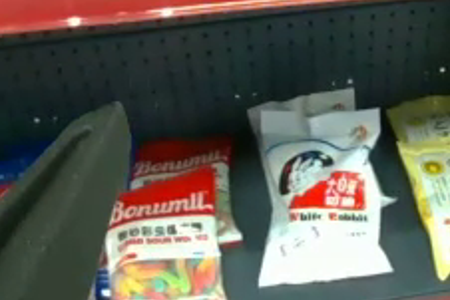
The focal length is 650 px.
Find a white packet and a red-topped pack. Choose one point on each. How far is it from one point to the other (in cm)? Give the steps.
White packet: pixel (315, 148), depth ≈ 76.2 cm
Red-topped pack: pixel (170, 157), depth ≈ 82.2 cm
Offset in the image plane ≈ 18.4 cm
Depth offset = 82.2 − 76.2 = 6.0 cm
Distance = √(offset in the image plane² + depth offset²) = √(18.4² + 6.0²) = 19.4 cm
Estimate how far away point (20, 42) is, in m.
0.756
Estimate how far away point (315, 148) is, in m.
0.762
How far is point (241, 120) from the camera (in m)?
0.882
